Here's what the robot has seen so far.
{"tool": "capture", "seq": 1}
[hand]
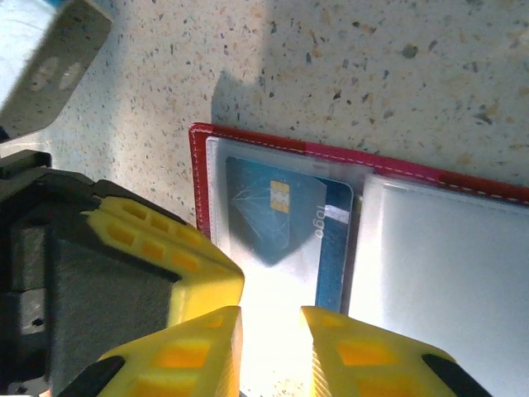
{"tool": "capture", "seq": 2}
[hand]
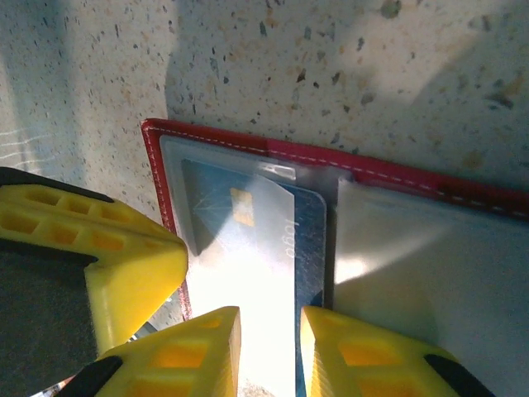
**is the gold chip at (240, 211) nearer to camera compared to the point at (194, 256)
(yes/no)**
yes

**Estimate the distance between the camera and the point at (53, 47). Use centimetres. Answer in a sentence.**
The camera is 16.7 centimeters from the point at (53, 47).

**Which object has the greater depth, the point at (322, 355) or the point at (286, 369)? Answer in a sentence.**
The point at (286, 369) is deeper.

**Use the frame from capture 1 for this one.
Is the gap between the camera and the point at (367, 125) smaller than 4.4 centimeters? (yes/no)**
no

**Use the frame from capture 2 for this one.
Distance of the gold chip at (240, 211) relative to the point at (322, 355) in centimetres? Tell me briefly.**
Around 4.8 centimeters, point to point.

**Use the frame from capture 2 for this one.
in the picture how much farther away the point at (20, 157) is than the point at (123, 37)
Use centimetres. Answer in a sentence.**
The gap is 21.2 centimeters.

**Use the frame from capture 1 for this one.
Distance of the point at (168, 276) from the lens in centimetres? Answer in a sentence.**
I'd say 9.8 centimeters.

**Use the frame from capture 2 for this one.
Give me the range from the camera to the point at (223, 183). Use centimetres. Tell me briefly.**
Somewhere near 9.9 centimeters.

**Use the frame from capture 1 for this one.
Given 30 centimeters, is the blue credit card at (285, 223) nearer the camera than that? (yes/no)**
yes

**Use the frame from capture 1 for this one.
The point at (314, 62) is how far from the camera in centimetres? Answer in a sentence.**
I'd estimate 10.0 centimeters.

